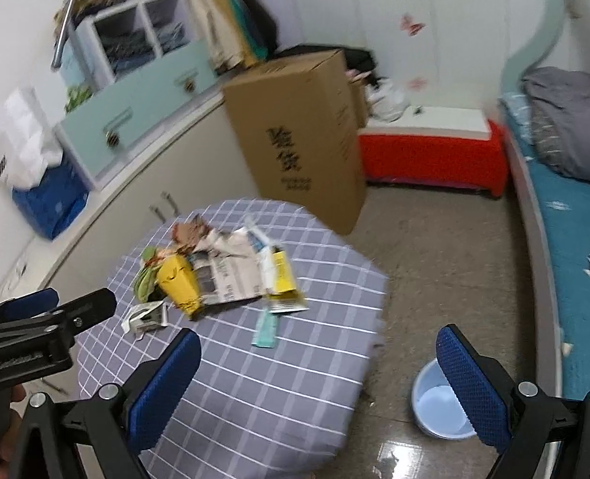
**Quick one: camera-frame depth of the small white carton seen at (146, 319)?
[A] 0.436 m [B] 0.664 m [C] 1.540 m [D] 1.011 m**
[A] 0.436 m

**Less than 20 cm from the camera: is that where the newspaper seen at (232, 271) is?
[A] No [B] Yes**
[A] No

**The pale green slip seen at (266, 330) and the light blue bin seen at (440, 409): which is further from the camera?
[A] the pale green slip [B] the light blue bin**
[B] the light blue bin

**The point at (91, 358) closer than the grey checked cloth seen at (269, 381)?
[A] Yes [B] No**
[B] No

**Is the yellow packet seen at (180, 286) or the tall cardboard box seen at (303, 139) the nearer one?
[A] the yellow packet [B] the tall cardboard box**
[A] the yellow packet

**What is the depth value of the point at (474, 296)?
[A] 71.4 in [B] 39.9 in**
[B] 39.9 in

